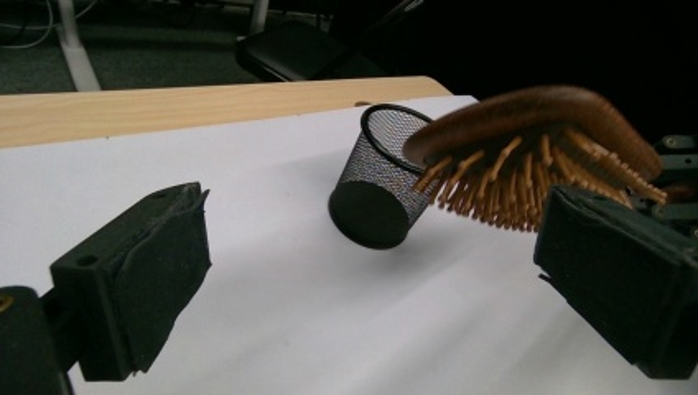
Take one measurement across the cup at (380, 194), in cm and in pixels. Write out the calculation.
True size ≈ 12.8 cm
Endpoints: (362, 243), (413, 110)
Size in pixels = √((413 - 362)² + (243 - 110)²) = 142 px
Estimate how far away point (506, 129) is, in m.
0.137
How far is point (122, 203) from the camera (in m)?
0.270
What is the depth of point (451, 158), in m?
0.154
